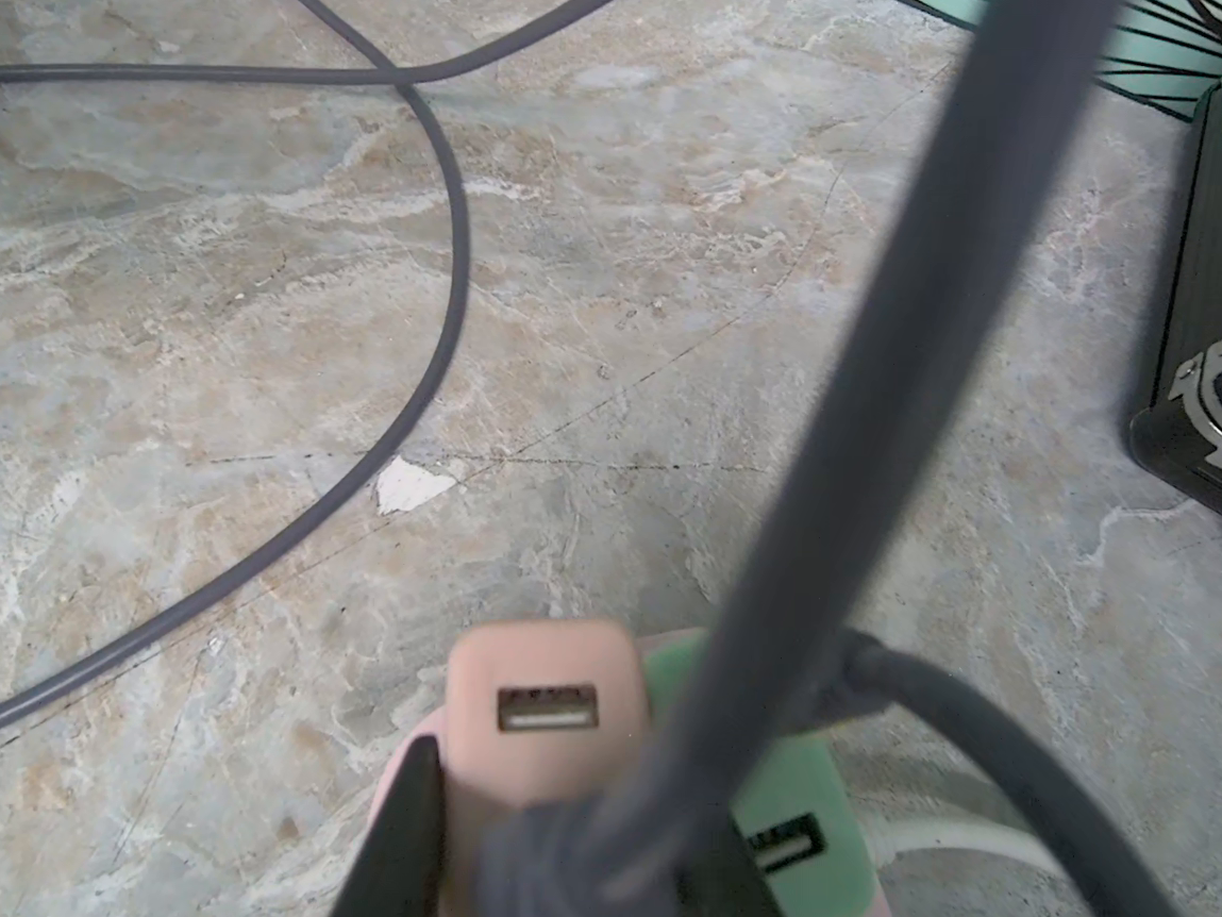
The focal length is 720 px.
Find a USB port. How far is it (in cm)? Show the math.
Pixel: (526, 706)
Edge pixels: (498, 711), (597, 706)
Size in pixels = √((597 − 498)² + (711 − 706)²) = 99 px
True size ≈ 1.2 cm
Distance = focal length × true size ÷ size in pixels = 720 × 1.2 ÷ 99 = 8.7 cm
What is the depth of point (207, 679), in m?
0.175
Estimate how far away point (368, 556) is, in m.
0.196
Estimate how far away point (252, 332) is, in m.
0.225
